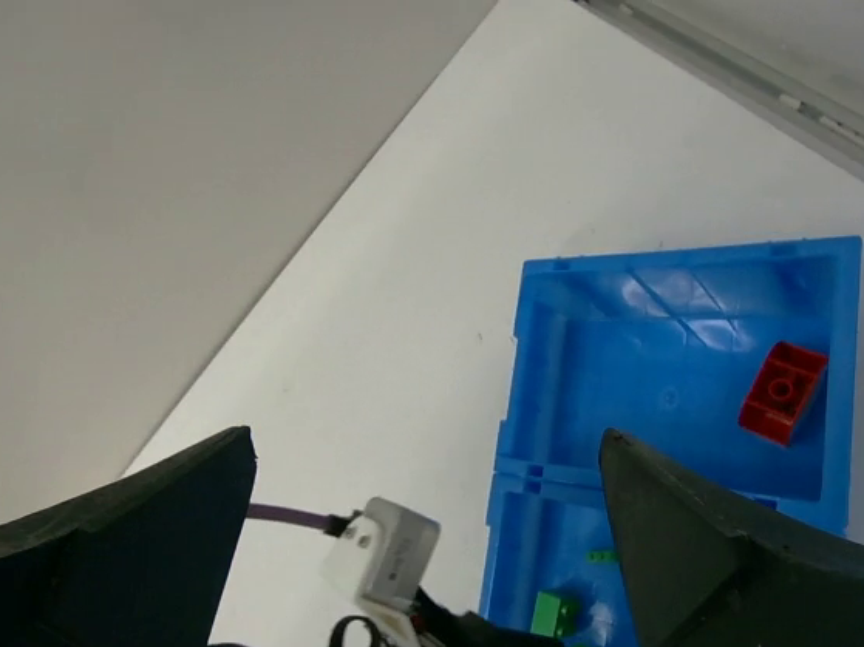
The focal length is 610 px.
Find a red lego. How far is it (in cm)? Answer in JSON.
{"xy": [779, 400], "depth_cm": 38.7}
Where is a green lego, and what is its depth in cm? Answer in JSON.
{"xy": [555, 610], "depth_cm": 44.4}
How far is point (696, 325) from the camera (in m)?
0.461
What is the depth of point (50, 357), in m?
0.715
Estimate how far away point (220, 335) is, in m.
0.825
